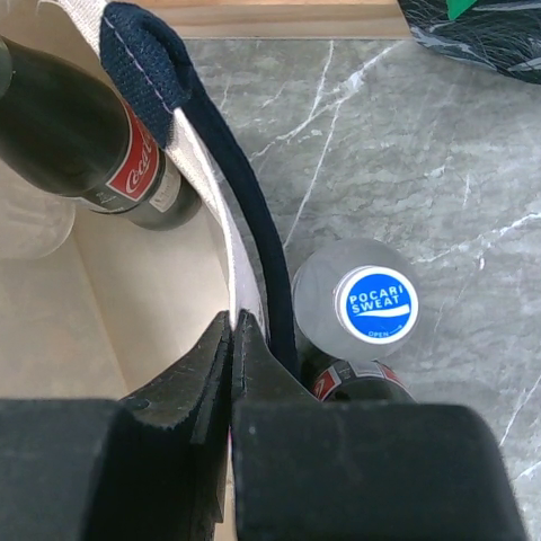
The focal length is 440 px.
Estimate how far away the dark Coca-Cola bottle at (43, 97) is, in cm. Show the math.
True size ~ 4.9 cm
Opposite edges: (6, 162), (65, 61)
Apparent size = sqrt((65 - 6)**2 + (162 - 61)**2) = 117 px
Distance = focal length * true size / apparent size = 440 * 4.9 / 117 = 18.4 cm
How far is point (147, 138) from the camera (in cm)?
23.2
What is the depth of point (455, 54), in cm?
32.0
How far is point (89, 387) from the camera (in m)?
0.347
